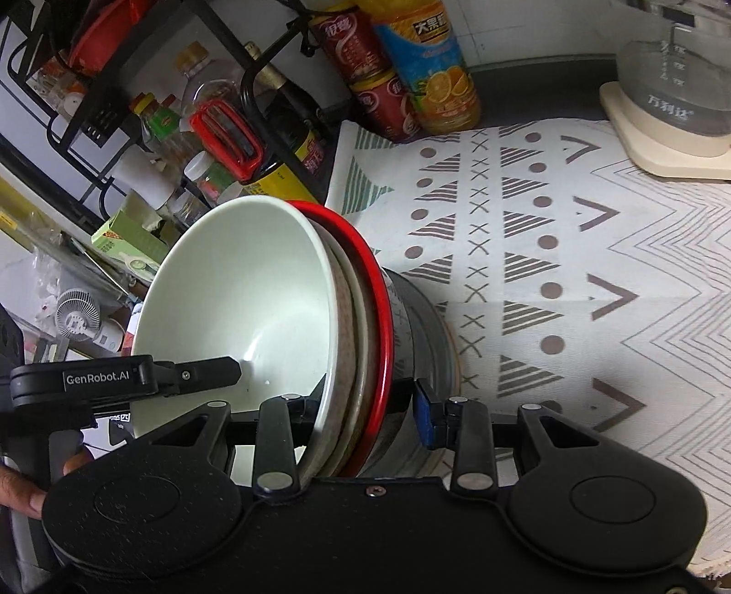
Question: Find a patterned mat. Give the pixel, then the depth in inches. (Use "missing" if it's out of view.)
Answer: <571, 256>, 9.7 inches

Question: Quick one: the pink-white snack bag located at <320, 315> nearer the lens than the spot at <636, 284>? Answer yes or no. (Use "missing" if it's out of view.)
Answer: missing

